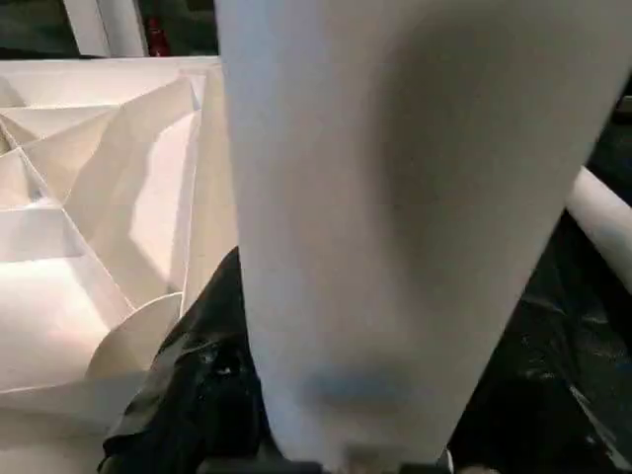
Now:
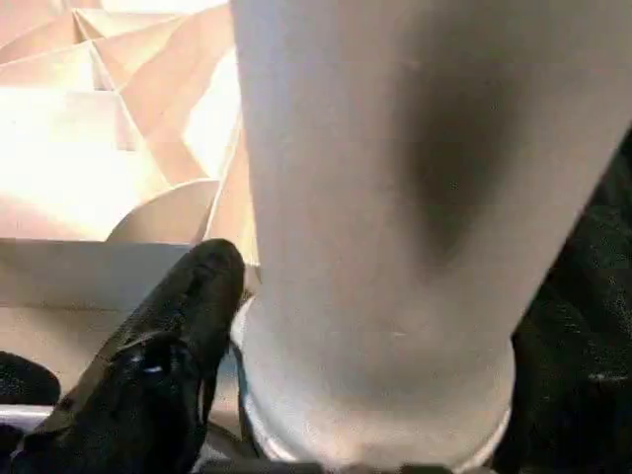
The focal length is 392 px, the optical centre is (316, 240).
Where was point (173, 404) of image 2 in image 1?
on the gripper
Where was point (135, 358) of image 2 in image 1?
on the gripper
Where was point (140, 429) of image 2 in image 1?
on the gripper
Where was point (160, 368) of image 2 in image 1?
on the gripper
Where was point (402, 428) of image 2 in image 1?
out of view
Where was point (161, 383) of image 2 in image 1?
on the gripper
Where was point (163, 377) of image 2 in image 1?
on the gripper
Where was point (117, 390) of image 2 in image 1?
on the gripper
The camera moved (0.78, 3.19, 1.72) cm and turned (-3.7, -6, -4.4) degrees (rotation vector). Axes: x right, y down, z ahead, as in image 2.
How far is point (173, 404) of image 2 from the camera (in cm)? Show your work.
Same point in image 1: it moves with the camera, so can't triangulate
Depth ≈ 6.4 cm
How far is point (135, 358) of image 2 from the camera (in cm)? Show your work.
Same point in image 1: it moves with the camera, so can't triangulate
Depth ≈ 6.2 cm
